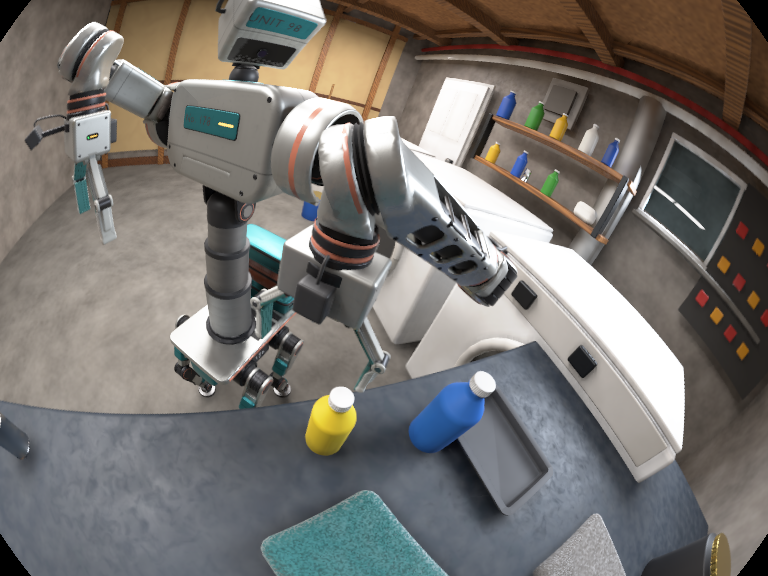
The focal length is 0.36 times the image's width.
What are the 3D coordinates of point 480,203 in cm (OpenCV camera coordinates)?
(53.3, -46.7, 140.5)

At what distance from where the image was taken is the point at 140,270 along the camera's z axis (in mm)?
1522

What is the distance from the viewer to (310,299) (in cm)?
23.4

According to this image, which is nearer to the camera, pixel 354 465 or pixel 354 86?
pixel 354 465

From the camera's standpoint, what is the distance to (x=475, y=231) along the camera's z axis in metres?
0.346

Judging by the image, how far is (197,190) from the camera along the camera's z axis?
8.848ft

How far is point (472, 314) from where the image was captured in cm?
124.5

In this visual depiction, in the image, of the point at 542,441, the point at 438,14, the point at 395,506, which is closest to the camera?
the point at 395,506

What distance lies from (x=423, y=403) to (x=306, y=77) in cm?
455.1

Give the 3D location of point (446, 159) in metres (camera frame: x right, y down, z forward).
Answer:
(0.778, -1.600, 3.106)

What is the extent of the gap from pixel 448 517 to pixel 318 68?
4.811m

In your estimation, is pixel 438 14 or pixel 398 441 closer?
pixel 398 441

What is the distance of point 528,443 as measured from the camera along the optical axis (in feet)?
1.779

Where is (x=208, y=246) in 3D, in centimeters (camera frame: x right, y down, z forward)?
(-49.7, -11.8, 66.3)

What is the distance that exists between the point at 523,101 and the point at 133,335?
4.024 metres

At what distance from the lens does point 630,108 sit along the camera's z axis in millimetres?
1308

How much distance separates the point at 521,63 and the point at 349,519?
3.601m

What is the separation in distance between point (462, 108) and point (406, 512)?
147.57 inches

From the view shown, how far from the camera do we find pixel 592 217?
1.578m

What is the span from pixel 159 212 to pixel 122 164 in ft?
7.304

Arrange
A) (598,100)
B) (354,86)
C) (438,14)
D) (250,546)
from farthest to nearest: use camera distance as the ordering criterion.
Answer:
(354,86) > (438,14) > (598,100) > (250,546)

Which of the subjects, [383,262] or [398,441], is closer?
[383,262]

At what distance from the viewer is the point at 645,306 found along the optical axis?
1.478 m
